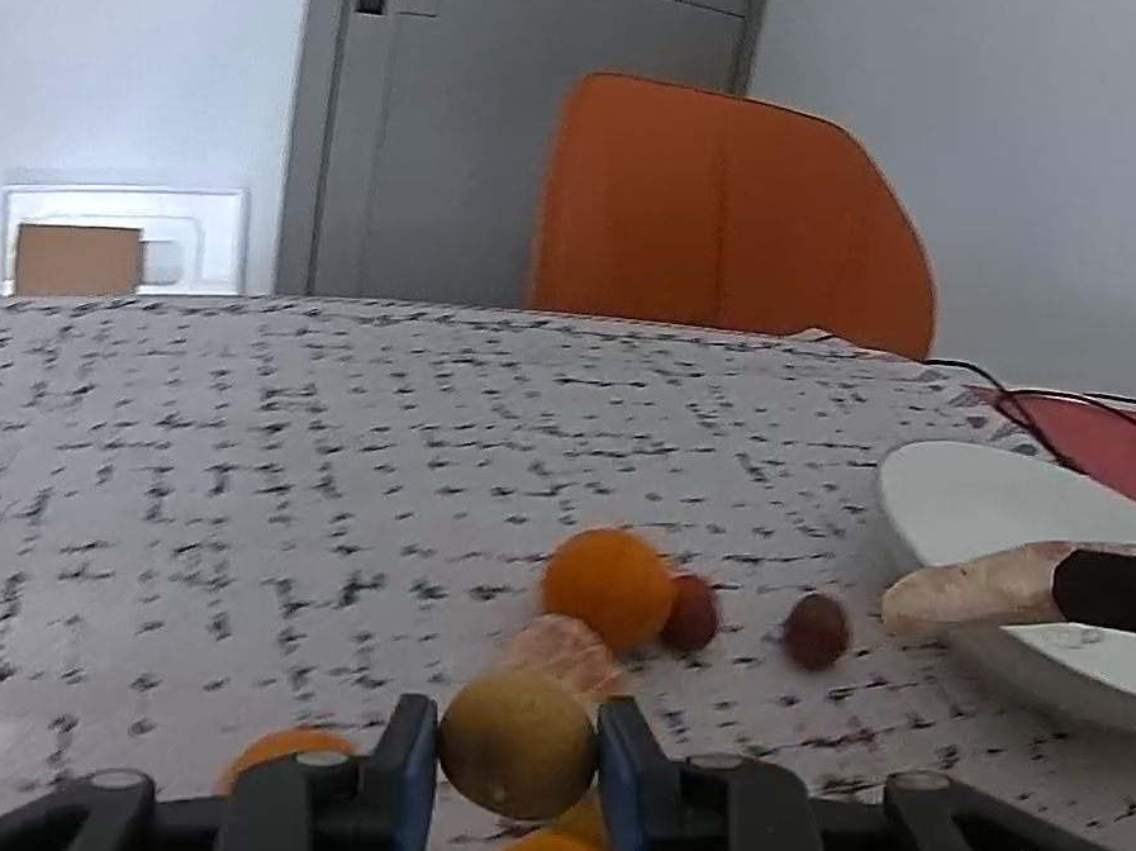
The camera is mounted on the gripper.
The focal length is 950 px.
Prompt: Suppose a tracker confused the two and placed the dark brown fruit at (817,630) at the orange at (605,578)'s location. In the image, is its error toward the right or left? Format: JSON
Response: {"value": "left"}

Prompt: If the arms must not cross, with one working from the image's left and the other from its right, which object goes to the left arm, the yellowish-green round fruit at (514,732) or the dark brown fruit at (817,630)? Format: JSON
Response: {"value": "the yellowish-green round fruit"}

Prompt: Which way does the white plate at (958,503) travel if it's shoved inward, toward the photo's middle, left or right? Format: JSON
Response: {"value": "left"}

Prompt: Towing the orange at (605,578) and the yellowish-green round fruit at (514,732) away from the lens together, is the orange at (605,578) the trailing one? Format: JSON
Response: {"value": "no"}

